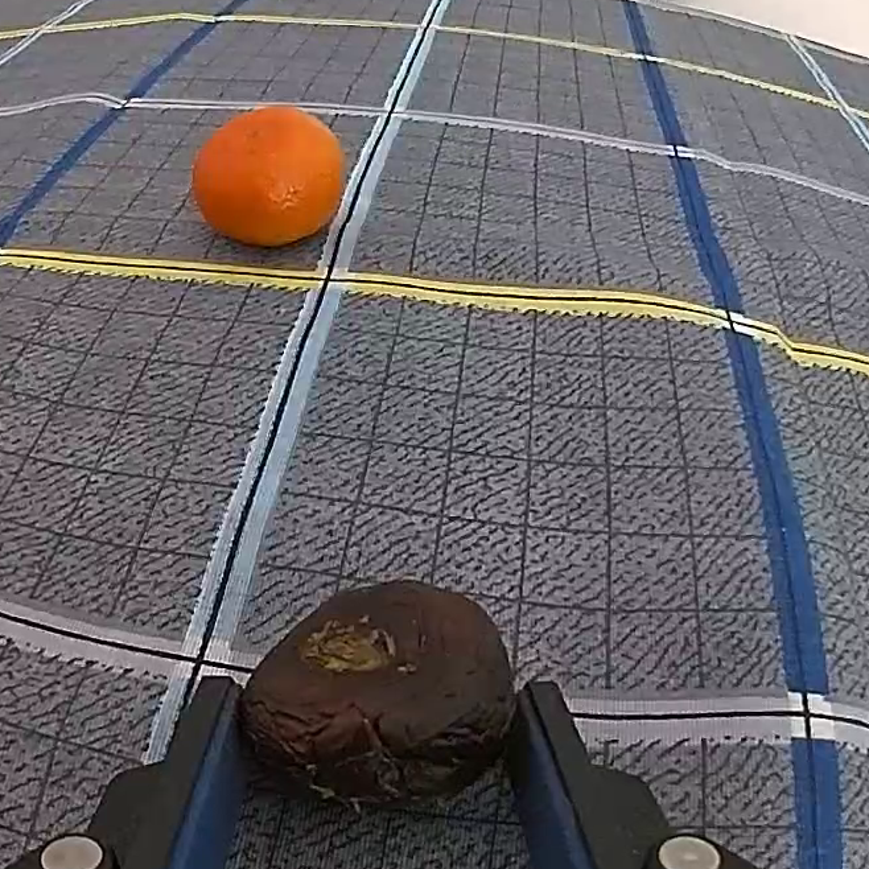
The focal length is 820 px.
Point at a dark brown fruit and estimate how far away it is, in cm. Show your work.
Location: (384, 699)
Opposite edges: (244, 692), (513, 692)
Apparent span = 513 - 244 = 269 px
Physical span ≈ 3.7 cm
Depth = focal length · physical span / apparent span = 820 · 3.7 / 269 = 11.3 cm
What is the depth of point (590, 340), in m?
0.188
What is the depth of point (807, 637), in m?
0.136
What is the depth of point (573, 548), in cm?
15.0
